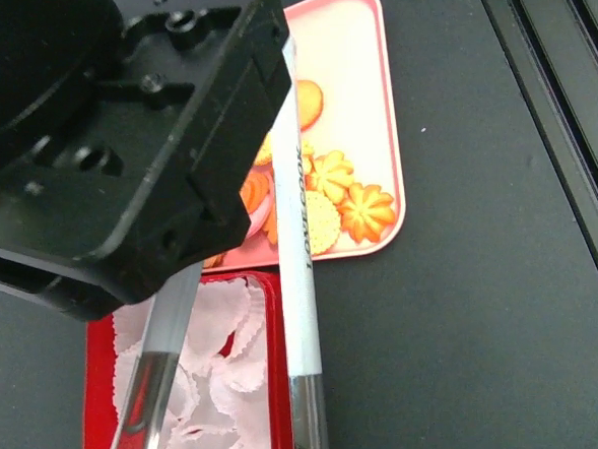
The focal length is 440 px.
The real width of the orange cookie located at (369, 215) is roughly 3.5 centimeters.
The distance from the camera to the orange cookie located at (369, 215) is 31.6 centimeters.
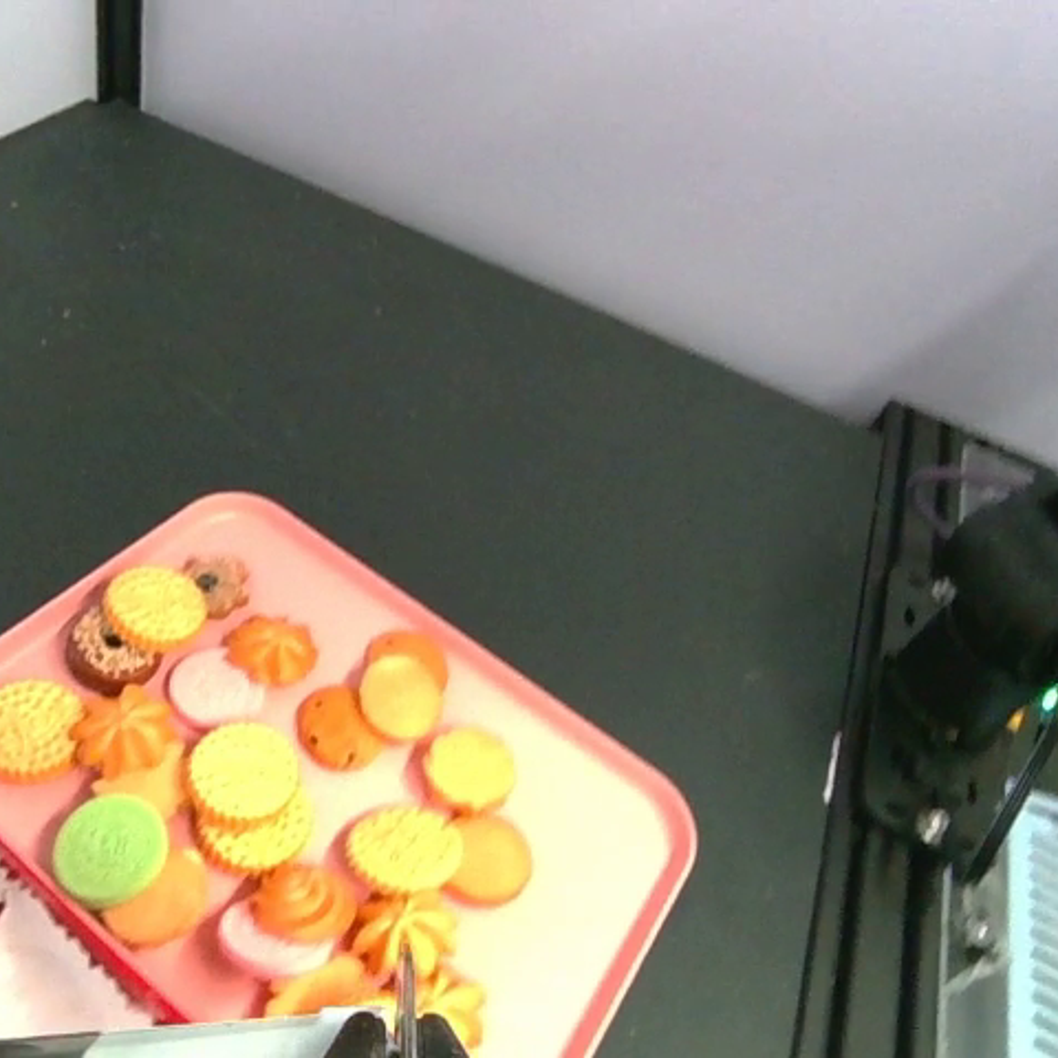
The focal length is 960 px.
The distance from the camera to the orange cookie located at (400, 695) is 45.6 centimeters.
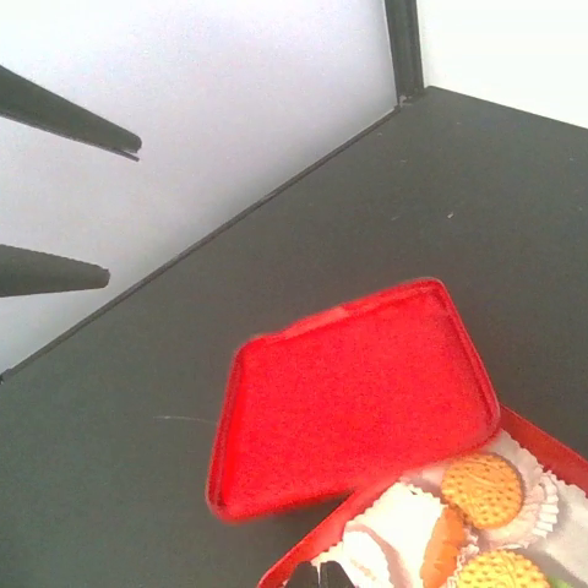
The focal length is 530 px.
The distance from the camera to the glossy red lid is 38.4 centimeters.
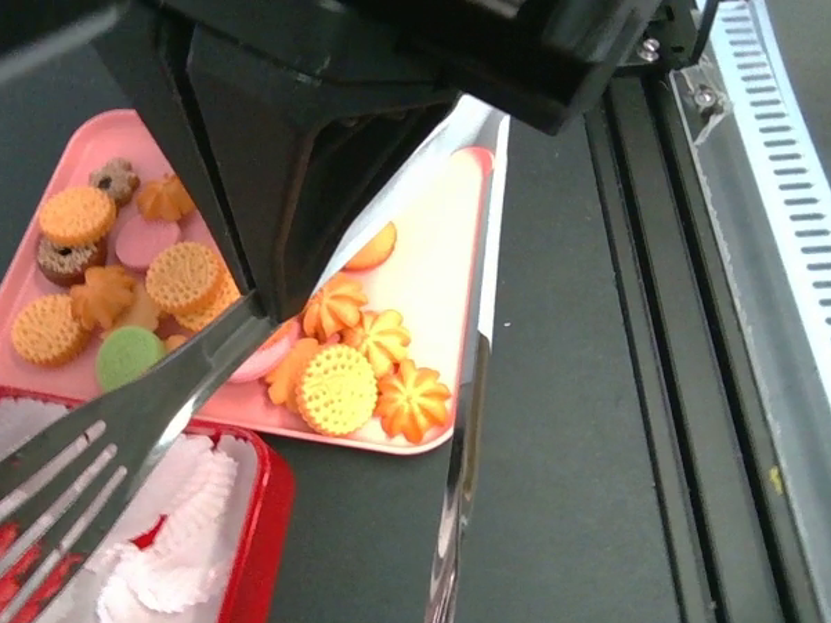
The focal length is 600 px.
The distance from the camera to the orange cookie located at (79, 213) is 38.6 centimeters.
